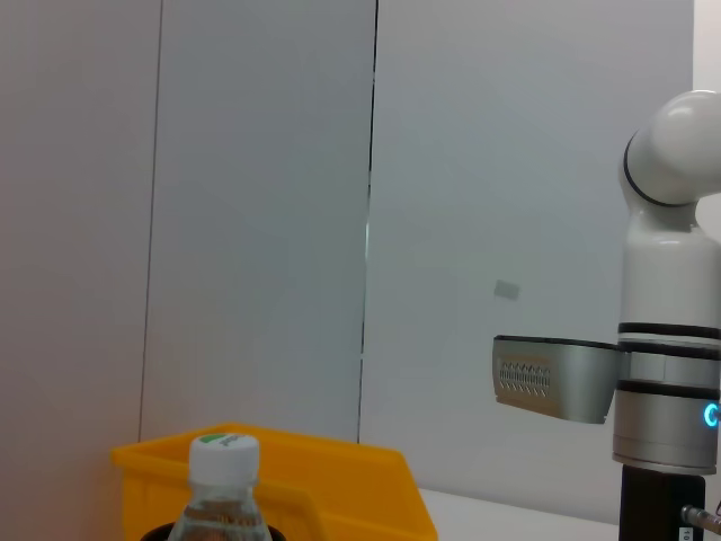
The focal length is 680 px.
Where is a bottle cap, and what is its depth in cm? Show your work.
Pixel: (223, 459)
Edge pixels: (189, 459), (258, 459)
Size in pixels = 258 - 189 = 69 px
Actual size: about 3.0 cm
Depth = focal length * actual size / size in pixels = 680 * 3.0 / 69 = 29.6 cm
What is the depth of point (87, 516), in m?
0.547
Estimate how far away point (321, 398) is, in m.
0.866
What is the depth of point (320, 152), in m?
0.846
